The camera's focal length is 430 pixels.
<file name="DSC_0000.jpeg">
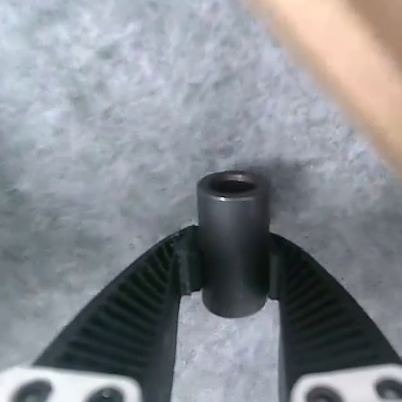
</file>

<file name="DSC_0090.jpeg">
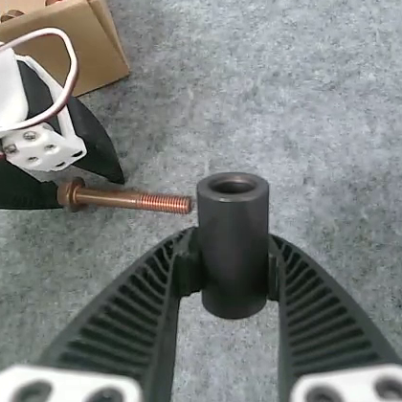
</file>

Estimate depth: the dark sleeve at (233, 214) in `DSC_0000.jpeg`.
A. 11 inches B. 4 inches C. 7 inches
B
